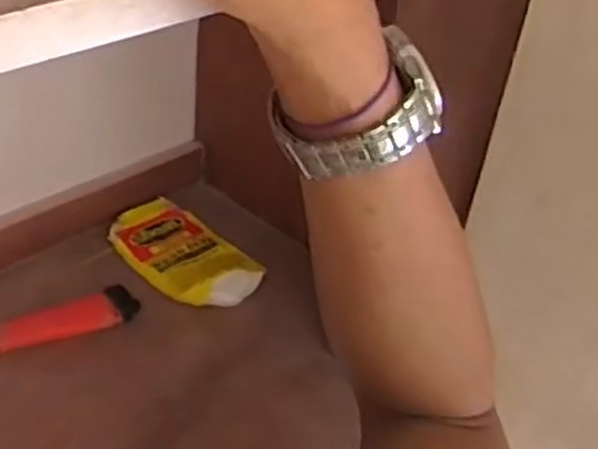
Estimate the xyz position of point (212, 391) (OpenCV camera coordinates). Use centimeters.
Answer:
(-7.0, 13.6, 62.7)

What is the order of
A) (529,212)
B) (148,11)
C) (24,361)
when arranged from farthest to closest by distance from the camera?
(24,361)
(529,212)
(148,11)

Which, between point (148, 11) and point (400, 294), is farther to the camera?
point (400, 294)

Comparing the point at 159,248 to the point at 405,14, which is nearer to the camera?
the point at 405,14

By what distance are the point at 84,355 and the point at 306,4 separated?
481 millimetres

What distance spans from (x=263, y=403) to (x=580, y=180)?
310 mm

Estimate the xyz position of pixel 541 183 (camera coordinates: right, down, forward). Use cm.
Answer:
(14.2, -2.4, 45.9)

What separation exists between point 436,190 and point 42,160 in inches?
21.11

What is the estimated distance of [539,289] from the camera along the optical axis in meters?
0.49

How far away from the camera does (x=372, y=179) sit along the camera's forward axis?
0.954 feet

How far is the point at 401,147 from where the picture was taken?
10.84 inches

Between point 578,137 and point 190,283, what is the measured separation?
405 mm

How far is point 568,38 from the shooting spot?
1.335 ft

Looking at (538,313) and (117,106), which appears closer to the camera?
(538,313)

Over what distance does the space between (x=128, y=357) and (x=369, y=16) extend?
457 millimetres

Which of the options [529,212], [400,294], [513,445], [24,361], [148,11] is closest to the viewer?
[148,11]

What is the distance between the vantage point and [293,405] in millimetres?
620

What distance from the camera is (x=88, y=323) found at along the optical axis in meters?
0.67

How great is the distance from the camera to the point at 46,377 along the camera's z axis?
2.031 ft

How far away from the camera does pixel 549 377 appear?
516 millimetres

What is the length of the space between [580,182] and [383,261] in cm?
18.3

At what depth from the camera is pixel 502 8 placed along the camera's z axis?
429 mm

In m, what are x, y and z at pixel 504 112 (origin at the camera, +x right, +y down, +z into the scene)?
(0.118, -0.064, 0.449)
